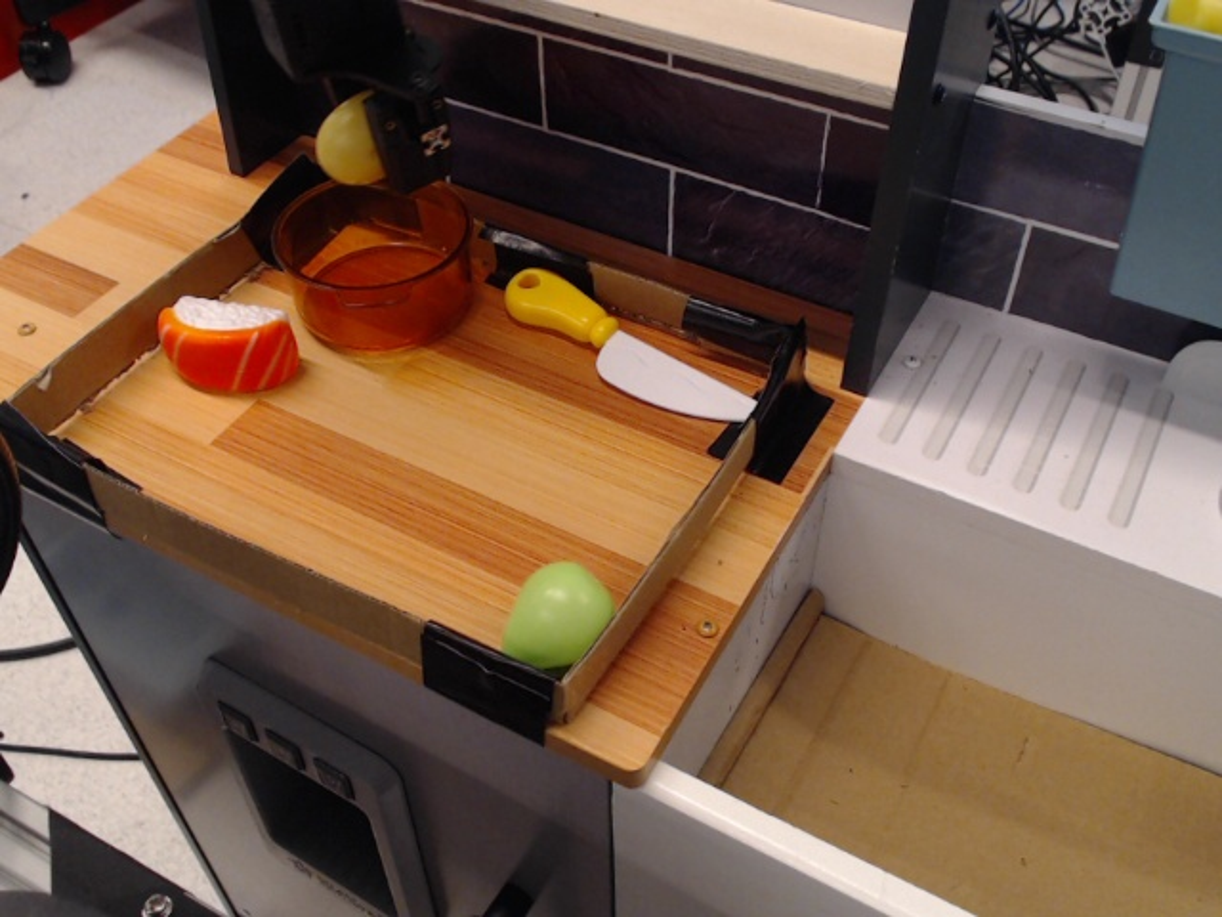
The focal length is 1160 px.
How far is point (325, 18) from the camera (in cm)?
42.7
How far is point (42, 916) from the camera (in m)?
0.253
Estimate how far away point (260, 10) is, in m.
0.429
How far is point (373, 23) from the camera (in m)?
0.439
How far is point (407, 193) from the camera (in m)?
0.489
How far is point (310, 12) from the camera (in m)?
0.422
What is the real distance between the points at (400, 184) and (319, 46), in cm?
6.3
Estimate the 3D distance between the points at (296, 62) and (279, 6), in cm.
2.3
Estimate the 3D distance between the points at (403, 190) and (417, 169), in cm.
1.1
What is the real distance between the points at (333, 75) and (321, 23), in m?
0.019
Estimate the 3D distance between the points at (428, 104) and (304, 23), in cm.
5.4
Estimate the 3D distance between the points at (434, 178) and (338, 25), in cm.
7.8
